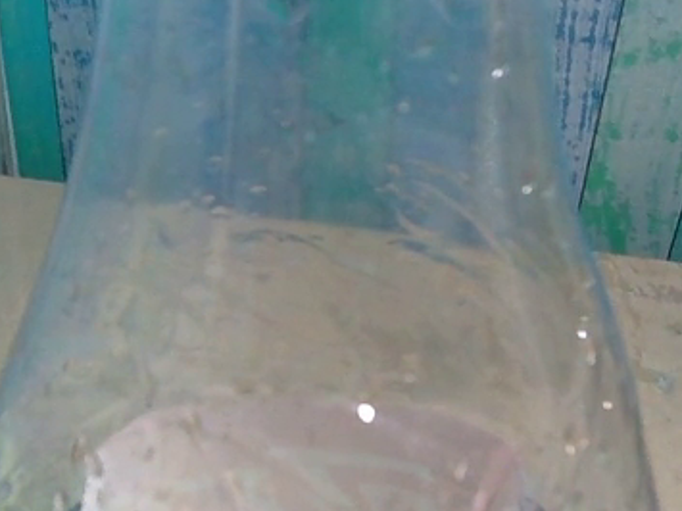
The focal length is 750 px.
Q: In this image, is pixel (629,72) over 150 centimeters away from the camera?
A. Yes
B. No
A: B. No
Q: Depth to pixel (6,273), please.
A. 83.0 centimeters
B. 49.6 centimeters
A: B. 49.6 centimeters
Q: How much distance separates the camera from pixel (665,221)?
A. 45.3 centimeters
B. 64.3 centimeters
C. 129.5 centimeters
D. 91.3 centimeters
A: B. 64.3 centimeters
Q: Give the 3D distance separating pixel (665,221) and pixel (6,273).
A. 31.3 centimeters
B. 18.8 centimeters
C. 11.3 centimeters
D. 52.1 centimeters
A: D. 52.1 centimeters
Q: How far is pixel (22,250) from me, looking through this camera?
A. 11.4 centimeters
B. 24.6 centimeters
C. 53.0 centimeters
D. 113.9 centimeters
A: C. 53.0 centimeters
